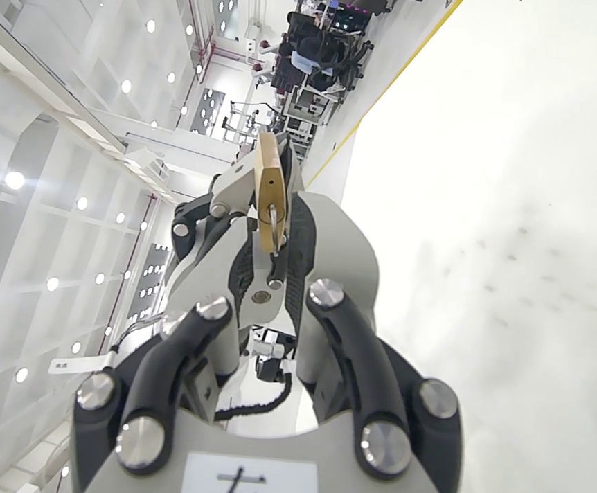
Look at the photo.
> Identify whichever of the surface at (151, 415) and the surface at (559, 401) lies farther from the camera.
The surface at (559, 401).
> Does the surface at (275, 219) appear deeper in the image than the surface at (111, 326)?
No.
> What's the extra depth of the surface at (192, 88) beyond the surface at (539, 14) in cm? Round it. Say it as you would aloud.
Six hundred seventy-nine centimetres.
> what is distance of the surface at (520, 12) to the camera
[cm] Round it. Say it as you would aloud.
Thirty-one centimetres.
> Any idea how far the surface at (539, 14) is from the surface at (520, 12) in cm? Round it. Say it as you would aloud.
Three centimetres.
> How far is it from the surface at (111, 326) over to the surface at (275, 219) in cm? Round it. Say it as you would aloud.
Seven hundred forty-six centimetres.
